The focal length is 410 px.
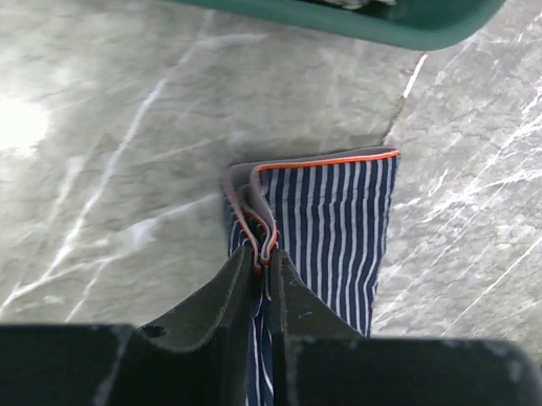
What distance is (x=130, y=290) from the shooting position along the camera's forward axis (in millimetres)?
217

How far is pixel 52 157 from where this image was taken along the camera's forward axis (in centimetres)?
17.5

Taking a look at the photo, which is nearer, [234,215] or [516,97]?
[234,215]

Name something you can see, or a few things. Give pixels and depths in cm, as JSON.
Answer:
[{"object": "striped fabric", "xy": [329, 217], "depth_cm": 23.0}, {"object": "green tray", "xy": [366, 23], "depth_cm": 10.4}]

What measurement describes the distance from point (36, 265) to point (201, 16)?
136 millimetres

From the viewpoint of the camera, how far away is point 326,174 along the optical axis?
218 millimetres

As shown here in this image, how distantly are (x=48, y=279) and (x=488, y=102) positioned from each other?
256 mm

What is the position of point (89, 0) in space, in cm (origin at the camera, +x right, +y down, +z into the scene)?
(-6.8, -7.6, 15.4)

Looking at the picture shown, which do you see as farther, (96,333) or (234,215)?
(234,215)

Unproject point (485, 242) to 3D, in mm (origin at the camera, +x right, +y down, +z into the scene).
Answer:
(157, 29, 294)

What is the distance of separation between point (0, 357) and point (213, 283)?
0.242 ft

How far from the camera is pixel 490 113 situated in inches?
9.46

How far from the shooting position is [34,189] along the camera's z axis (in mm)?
178

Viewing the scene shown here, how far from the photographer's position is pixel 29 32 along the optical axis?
0.153m

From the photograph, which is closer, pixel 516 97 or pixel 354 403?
pixel 354 403

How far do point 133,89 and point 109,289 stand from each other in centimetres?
10.4

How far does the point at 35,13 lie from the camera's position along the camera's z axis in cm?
15.1

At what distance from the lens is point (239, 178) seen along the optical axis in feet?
0.654
